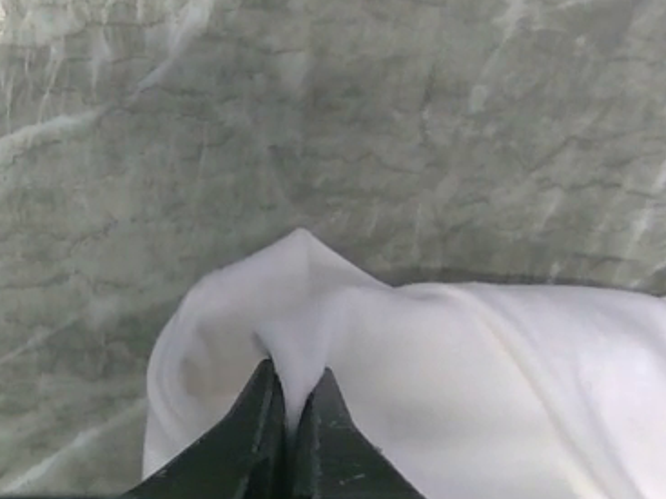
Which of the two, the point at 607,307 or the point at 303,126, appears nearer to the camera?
the point at 303,126

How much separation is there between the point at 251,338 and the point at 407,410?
4.6 cm

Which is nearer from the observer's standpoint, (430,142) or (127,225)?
(127,225)

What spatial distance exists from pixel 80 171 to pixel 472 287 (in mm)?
104

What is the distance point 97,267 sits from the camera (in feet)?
0.555

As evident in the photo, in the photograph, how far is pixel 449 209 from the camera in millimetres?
203

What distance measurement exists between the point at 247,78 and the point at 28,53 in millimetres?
49

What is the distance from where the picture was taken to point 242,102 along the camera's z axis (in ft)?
0.572

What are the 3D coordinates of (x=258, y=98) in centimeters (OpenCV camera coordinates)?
(-1.8, -3.7, 17.6)

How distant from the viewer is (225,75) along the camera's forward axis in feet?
0.563

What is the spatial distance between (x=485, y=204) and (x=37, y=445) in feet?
0.450

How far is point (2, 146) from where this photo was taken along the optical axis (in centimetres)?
15.6

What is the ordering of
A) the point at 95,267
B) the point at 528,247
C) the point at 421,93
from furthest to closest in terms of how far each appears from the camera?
the point at 528,247
the point at 421,93
the point at 95,267

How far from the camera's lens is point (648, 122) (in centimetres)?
22.4

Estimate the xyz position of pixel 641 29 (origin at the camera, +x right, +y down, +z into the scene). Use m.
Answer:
(0.092, -0.065, 0.215)

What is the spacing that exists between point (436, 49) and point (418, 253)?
5.5cm

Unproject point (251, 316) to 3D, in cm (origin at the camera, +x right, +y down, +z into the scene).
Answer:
(-2.1, 1.7, 18.1)

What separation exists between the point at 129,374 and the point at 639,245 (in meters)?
0.165

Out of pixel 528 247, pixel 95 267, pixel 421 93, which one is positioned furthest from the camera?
pixel 528 247

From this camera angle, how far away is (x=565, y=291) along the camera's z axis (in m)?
0.208

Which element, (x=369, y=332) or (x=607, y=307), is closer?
(x=369, y=332)

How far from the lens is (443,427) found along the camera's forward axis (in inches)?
7.45

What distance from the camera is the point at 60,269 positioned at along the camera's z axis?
16.6 cm
